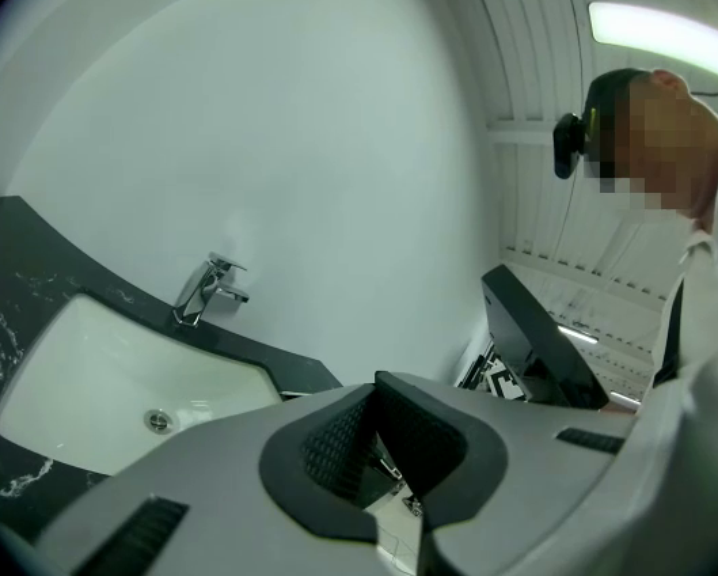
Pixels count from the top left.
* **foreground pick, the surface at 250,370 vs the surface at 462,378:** surface at 250,370
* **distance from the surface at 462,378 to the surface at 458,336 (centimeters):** 139.9
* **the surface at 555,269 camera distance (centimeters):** 192.2
